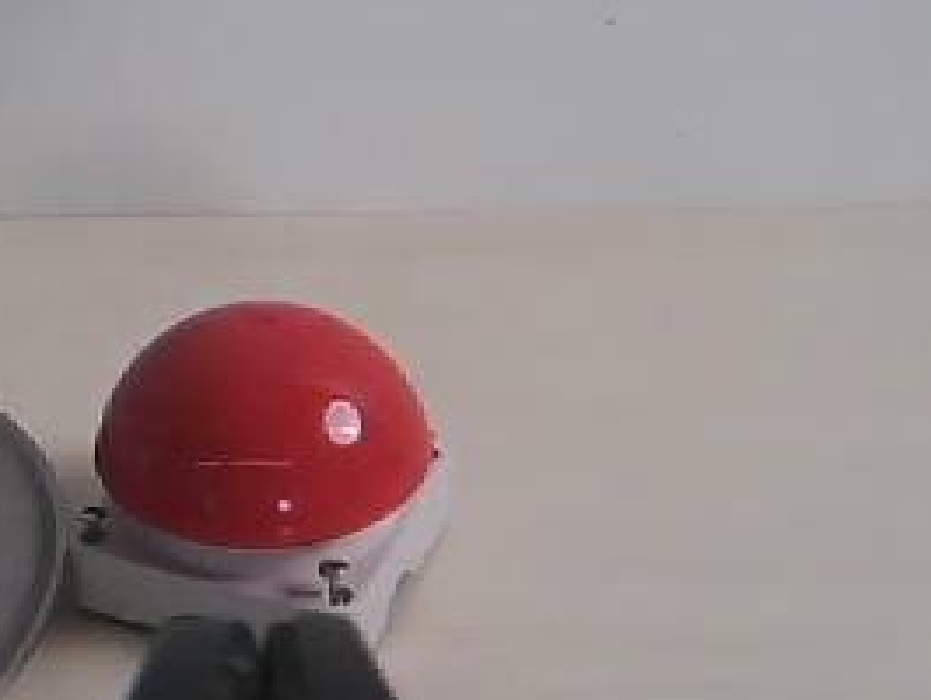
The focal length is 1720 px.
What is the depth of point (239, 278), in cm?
67.8
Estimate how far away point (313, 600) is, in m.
0.44
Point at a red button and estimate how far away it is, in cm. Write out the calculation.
Location: (260, 428)
Endpoints: (103, 425), (428, 425)
Size in the image = 428 − 103 = 325 px
Real size ≈ 8.9 cm
Depth = focal length × real size / size in the image = 1720 × 8.9 / 325 = 47.1 cm
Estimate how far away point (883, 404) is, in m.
0.57
